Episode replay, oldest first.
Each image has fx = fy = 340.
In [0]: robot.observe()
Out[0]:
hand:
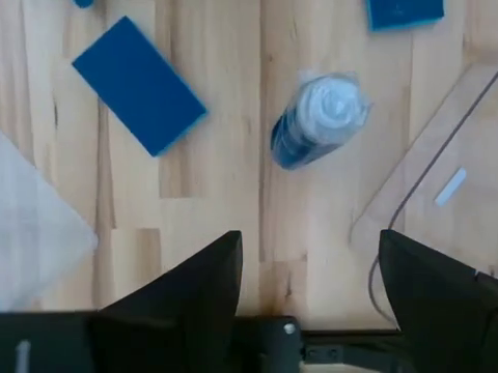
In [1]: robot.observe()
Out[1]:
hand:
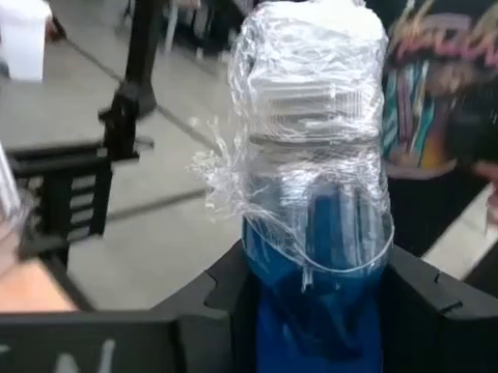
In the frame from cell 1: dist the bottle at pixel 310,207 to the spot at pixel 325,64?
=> 0.031 m.
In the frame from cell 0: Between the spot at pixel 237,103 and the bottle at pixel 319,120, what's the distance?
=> 0.173 m.
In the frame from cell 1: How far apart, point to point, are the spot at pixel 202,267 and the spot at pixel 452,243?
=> 2.261 m.
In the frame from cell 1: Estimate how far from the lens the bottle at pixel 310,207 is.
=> 0.070 m.
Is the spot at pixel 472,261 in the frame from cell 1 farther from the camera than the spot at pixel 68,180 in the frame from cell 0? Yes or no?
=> Yes.
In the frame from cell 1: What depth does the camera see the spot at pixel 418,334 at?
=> 0.063 m.
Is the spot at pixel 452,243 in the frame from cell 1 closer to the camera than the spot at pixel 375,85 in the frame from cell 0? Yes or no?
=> No.
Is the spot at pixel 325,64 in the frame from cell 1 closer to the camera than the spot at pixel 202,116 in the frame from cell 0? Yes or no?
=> Yes.
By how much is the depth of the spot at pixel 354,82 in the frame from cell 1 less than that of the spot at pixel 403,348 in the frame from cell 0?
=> 0.227 m.
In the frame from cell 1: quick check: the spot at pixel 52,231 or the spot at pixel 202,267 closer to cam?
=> The spot at pixel 52,231.
